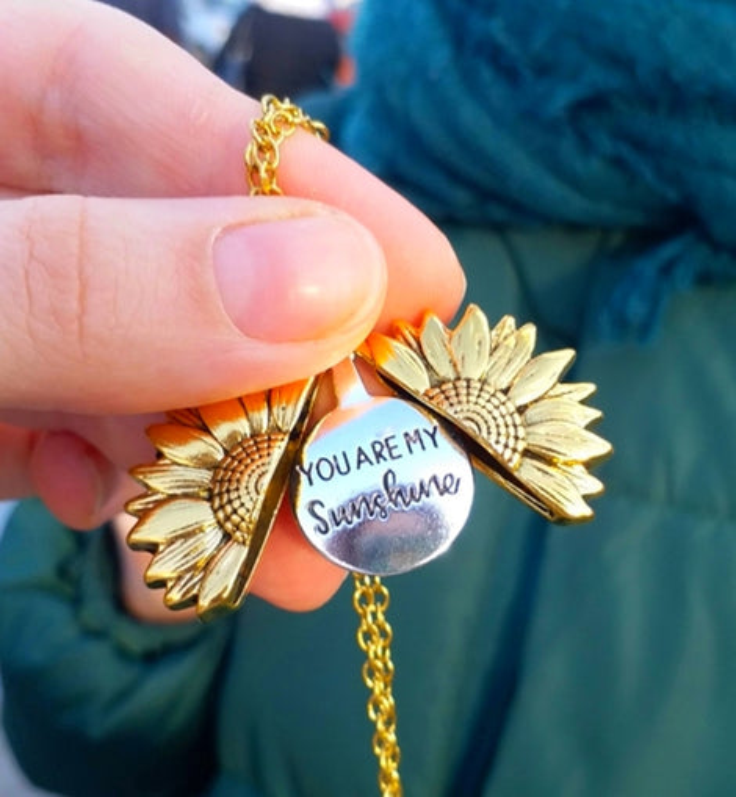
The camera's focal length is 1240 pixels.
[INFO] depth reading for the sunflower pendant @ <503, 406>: 11.9 cm.
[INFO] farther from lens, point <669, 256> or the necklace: Point <669, 256>.
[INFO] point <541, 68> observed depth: 15.9 cm.
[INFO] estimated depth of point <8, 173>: 14.4 cm.
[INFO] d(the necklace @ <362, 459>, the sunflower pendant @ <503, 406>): 1.5 cm.
